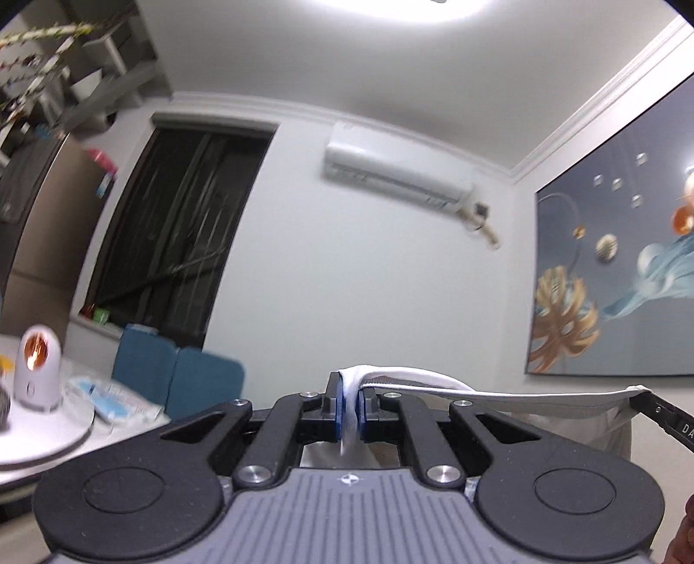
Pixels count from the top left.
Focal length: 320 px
### Find the distance between the air conditioner seen at (397, 173) and the camera. [feet] Tell me briefly. (Use n/a if it's out of view.)
The air conditioner seen at (397, 173) sits about 5.4 ft away.

### Looking at this photo, what's the depth of the large painting seen at (615, 277)? [feet] Tell me briefly. (Use n/a if it's out of view.)
That's 3.2 ft.

